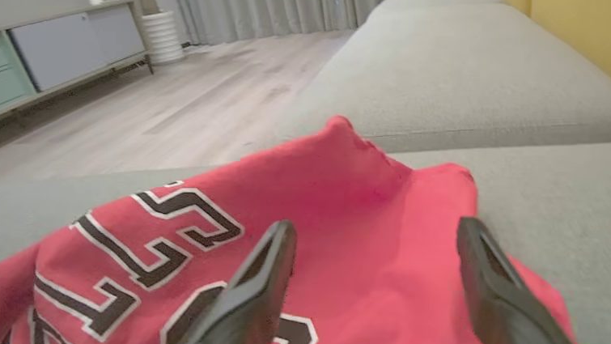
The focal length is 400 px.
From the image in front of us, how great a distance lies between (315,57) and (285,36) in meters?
1.102

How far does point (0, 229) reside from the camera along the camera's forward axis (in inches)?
15.95

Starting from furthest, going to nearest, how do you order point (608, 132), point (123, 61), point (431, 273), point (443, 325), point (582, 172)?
point (123, 61) > point (608, 132) > point (582, 172) > point (431, 273) > point (443, 325)

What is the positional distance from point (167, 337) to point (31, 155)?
6.731 ft

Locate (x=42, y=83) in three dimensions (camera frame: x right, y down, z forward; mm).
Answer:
(-1313, -439, 2249)

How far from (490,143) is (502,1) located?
49.86 inches

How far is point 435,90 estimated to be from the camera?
58.5cm

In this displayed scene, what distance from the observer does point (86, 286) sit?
192mm

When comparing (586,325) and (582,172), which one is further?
(582,172)

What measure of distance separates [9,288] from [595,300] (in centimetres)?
28.2

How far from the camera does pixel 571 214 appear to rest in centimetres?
24.4

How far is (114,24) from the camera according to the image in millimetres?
2730

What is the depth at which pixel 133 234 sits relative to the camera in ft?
0.656

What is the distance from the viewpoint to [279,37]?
367.5 cm

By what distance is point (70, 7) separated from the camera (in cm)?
285.9

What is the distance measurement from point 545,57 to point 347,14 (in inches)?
120.61

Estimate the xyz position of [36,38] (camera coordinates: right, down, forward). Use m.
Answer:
(-1.326, -0.659, 2.226)

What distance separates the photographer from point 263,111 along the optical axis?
185.6cm

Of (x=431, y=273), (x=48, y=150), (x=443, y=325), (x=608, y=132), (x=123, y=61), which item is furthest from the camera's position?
(x=123, y=61)

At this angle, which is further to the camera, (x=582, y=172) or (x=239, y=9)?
(x=239, y=9)

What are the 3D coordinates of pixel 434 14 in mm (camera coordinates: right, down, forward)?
(386, -470, 1178)

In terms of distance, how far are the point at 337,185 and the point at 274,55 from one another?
2867 mm

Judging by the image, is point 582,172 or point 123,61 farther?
point 123,61
